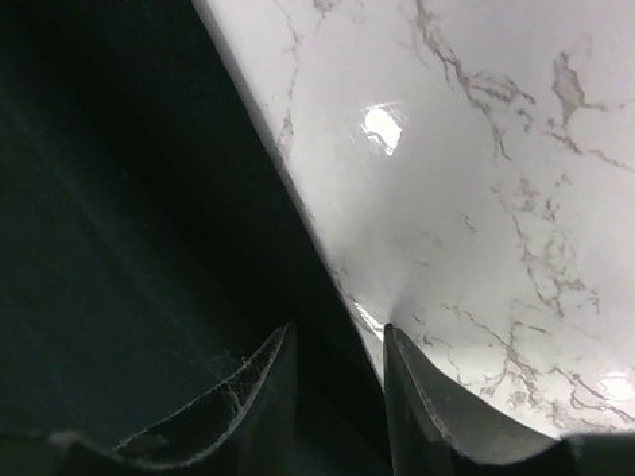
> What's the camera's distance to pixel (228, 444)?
7.2 cm
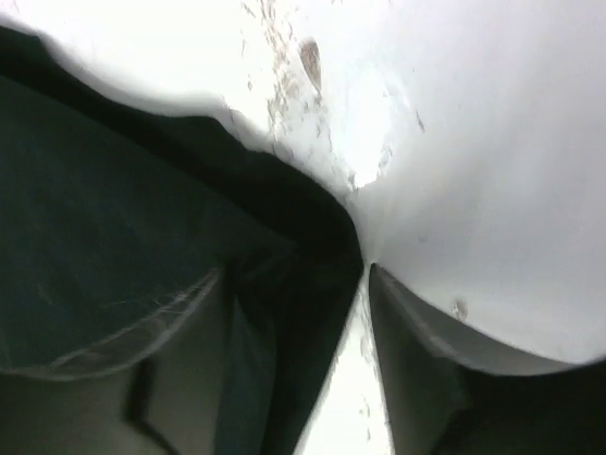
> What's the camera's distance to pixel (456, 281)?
13.7 cm
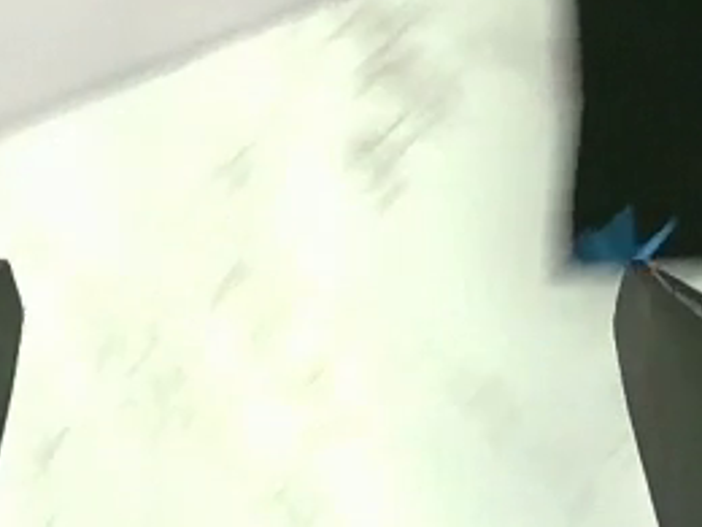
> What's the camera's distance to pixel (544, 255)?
50.0 cm
